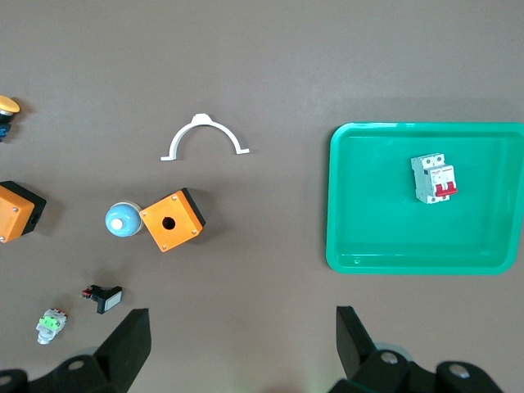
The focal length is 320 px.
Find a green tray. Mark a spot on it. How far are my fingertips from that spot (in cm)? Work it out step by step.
Where the fingertips would meet: at (243, 313), depth ≈ 16.4 cm
Green tray: at (340, 213), depth ≈ 57.1 cm
Ahead = object depth - fingertip depth = 57.1 - 16.4 = 40.7 cm
Right of the fingertips ≈ 14.8 cm
Down from the fingertips ≈ -3.2 cm
Total distance = √(ahead² + right² + down²) = √(40.7² + 14.8² + (-3.2)²) = 43.4 cm
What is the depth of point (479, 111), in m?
0.531
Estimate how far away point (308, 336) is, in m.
0.622
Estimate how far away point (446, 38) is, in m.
0.510
